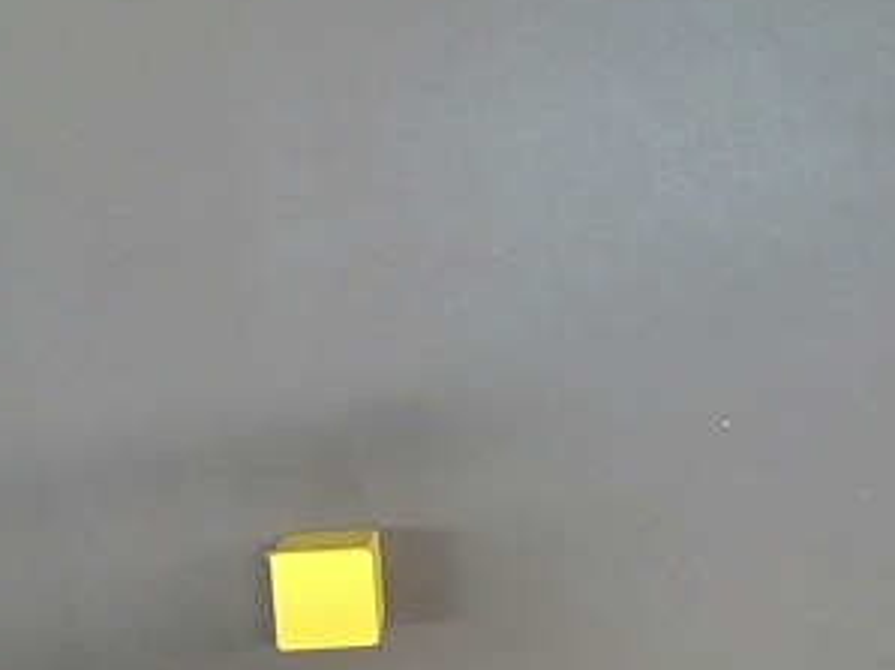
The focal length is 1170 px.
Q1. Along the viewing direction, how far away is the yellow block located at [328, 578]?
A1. 564 millimeters

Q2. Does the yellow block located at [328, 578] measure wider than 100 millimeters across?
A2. no

